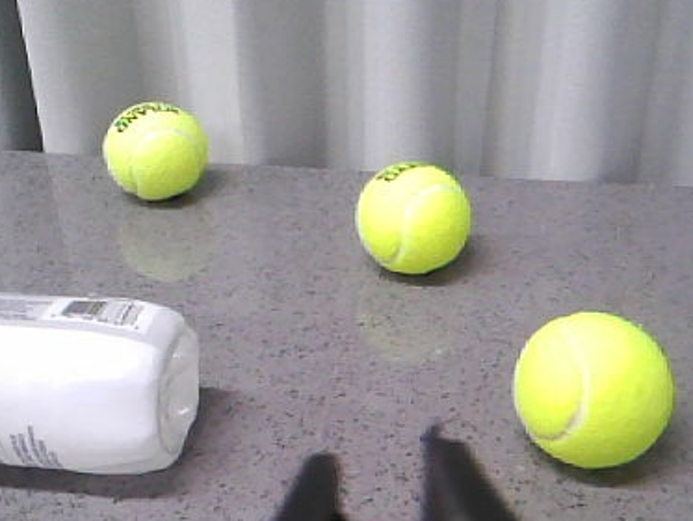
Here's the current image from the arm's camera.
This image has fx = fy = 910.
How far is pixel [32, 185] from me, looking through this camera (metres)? 0.685 metres
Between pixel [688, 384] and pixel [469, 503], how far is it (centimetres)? 38.1 centimetres
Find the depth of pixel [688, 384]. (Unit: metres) 0.442 metres
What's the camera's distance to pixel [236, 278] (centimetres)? 55.1 centimetres
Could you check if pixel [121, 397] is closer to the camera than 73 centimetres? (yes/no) yes
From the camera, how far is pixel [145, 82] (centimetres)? 72.2 centimetres
